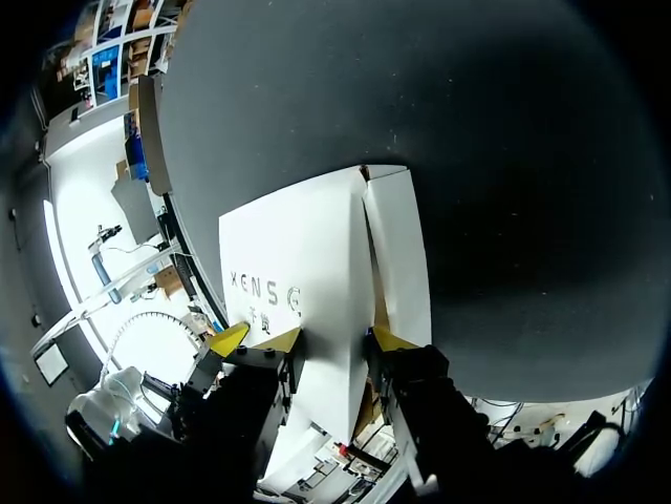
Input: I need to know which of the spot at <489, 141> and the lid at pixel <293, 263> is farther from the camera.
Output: Farther: the lid at pixel <293, 263>
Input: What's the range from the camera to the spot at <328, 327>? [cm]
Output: That's 10.2 centimeters.
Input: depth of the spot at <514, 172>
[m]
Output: 0.072 meters, roughly.
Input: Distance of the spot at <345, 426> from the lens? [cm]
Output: Maybe 10.6 centimeters.
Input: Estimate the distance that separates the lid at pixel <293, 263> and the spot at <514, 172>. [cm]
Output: They're about 12.0 centimeters apart.
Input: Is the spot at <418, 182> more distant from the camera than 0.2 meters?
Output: nope
